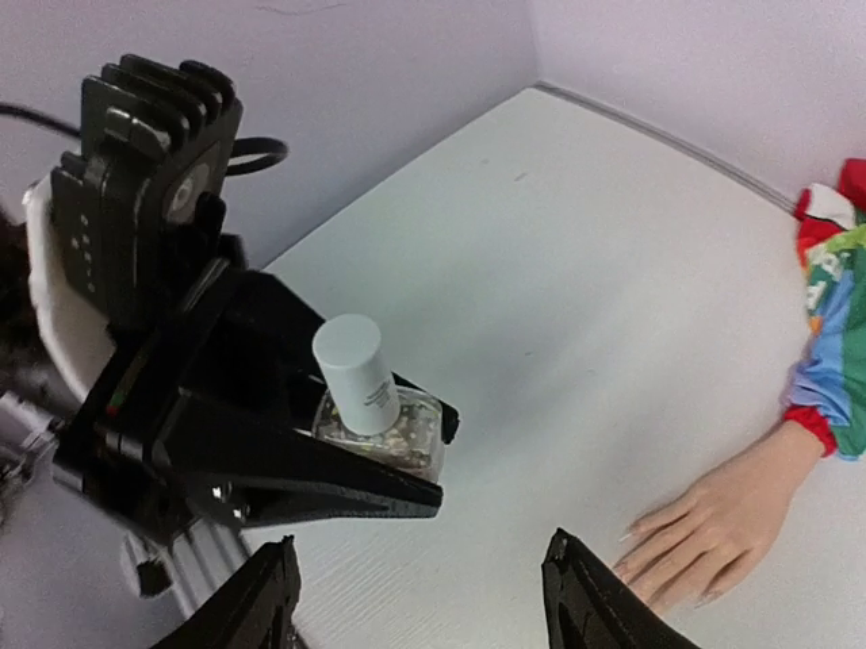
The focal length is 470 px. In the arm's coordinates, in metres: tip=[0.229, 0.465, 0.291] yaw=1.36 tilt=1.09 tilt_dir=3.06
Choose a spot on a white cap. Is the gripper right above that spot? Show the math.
White cap: pixel (347, 344)
Where the gripper would land: (516, 594)
Gap right in the image ~ -0.014 m
Gap up in the image ~ 0.044 m
Image right, in the arm's axes = (cos(yaw), sin(yaw)) = (cos(1.36), sin(1.36)) = (0.209, 0.978)
Image up, in the arm's axes = (-sin(yaw), cos(yaw)) = (-0.978, 0.209)
Move = gap right * image right + gap up * image up = -0.014 * (0.209, 0.978) + 0.044 * (-0.978, 0.209) = (-0.046, -0.004) m
Target = tip + move = (0.229, 0.465) + (-0.046, -0.004) = (0.183, 0.461) m
Length of the move = sqrt((-0.046)**2 + (-0.004)**2) = 0.046 m
Lined up (within 0.02 m)? 0.046 >= 0.02, so no
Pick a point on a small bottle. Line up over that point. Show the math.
Small bottle: pixel (383, 422)
Where the gripper would land: (516, 594)
Gap right in the image ~ -0.014 m
Gap up in the image ~ 0.036 m
Image right, in the arm's axes = (cos(yaw), sin(yaw)) = (cos(1.36), sin(1.36)) = (0.209, 0.978)
Image up, in the arm's axes = (-sin(yaw), cos(yaw)) = (-0.978, 0.209)
Move = gap right * image right + gap up * image up = -0.014 * (0.209, 0.978) + 0.036 * (-0.978, 0.209) = (-0.038, -0.006) m
Target = tip + move = (0.229, 0.465) + (-0.038, -0.006) = (0.191, 0.459) m
Length of the move = sqrt((-0.038)**2 + (-0.006)**2) = 0.038 m
Lined up before moving (within 0.02 m)? 0.038 >= 0.02, so no
